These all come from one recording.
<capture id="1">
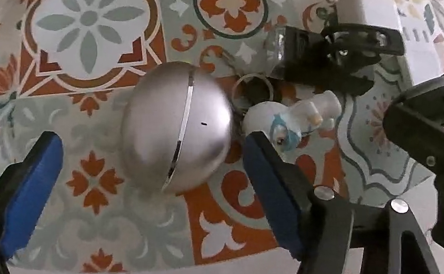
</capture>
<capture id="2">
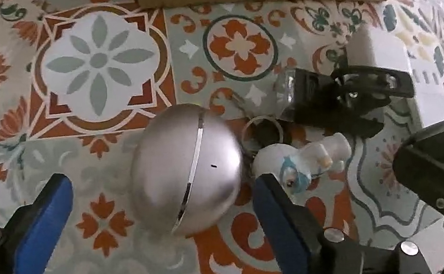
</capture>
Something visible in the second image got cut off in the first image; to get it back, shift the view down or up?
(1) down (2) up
2

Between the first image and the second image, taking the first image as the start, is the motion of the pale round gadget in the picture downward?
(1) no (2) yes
2

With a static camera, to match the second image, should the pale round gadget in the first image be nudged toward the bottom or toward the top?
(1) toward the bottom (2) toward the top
1

